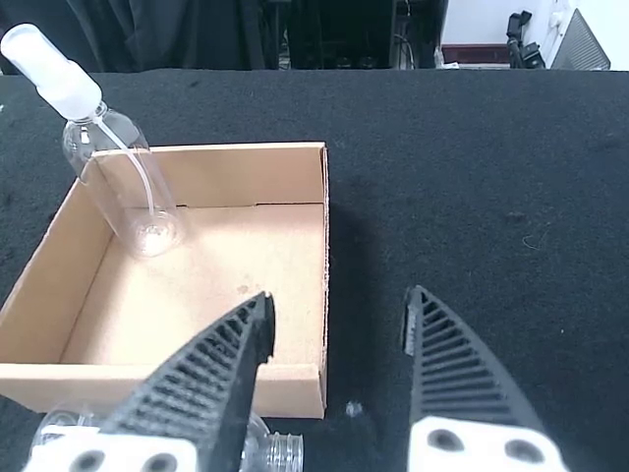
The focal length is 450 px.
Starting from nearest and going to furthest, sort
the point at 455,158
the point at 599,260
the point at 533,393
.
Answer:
the point at 533,393 < the point at 599,260 < the point at 455,158

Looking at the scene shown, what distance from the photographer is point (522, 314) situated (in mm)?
235

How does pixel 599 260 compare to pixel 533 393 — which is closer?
pixel 533 393

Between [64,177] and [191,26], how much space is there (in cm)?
37.8

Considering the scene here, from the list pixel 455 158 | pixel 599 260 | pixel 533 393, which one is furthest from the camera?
pixel 455 158

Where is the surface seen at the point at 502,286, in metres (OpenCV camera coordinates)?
(0.106, 0.031, 0.246)

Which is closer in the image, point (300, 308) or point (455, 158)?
point (300, 308)

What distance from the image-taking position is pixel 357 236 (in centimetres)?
27.5

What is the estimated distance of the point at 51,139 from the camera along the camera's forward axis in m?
0.360

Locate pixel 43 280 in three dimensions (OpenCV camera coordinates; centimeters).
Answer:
(-13.5, 2.5, 22.8)

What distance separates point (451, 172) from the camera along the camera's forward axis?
0.302 metres

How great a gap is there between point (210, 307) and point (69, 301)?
0.076 metres

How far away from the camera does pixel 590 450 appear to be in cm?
19.3

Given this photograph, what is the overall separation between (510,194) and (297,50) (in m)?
1.075

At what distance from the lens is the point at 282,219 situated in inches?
11.22

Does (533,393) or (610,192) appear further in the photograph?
(610,192)

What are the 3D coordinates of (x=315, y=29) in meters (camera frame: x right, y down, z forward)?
(0.017, -0.536, 1.191)

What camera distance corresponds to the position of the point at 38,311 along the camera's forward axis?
0.735 feet

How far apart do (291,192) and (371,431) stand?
0.477 feet

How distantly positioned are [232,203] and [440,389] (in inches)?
8.65

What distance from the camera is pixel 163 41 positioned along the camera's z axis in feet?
1.995

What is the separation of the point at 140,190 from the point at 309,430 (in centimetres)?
15.2

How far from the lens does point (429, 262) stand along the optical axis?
26.0 centimetres
